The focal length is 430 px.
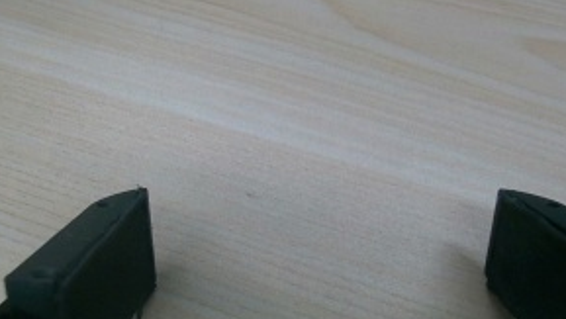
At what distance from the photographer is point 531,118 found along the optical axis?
0.418 feet

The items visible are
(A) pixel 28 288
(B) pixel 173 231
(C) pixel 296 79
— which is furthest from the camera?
(C) pixel 296 79

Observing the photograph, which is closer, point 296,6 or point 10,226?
point 10,226

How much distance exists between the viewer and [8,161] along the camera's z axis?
0.392ft

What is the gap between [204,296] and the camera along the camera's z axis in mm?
100

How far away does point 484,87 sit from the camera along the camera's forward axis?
13.4 centimetres

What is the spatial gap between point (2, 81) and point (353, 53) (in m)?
0.112

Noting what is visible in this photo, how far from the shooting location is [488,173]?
11.7 centimetres

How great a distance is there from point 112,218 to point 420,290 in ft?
0.234

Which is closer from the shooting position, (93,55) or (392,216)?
(392,216)

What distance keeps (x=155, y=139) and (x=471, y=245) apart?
0.296 feet

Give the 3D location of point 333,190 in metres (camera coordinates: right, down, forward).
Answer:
(0.014, 0.009, 0.115)

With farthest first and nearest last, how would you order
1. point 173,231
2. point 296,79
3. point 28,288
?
point 296,79
point 173,231
point 28,288

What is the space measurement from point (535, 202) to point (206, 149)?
0.082 m

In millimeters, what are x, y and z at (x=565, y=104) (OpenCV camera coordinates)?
(86, -17, 130)

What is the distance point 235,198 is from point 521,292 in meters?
0.069

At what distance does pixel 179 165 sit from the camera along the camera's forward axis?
119mm

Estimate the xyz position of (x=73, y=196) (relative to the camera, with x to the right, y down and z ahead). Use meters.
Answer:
(-0.056, 0.010, 0.114)

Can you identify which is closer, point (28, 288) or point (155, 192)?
point (28, 288)

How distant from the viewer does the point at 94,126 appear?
0.126 metres

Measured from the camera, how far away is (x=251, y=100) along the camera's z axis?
0.131 metres

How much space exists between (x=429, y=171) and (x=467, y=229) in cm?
1.9

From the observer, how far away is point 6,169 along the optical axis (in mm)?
118
